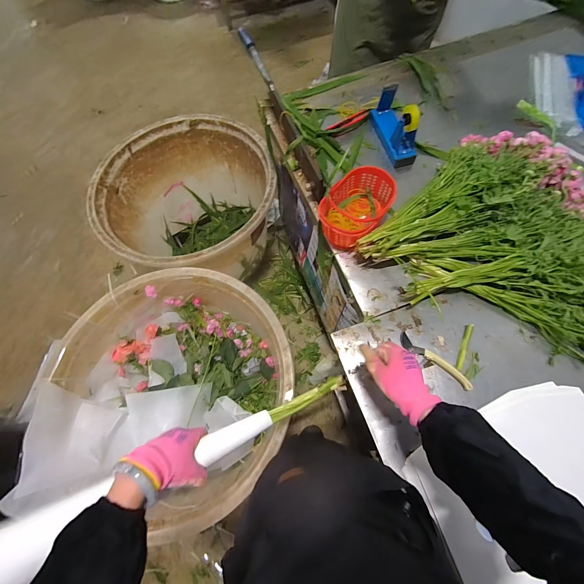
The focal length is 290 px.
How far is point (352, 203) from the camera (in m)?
0.664
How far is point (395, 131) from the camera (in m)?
0.753
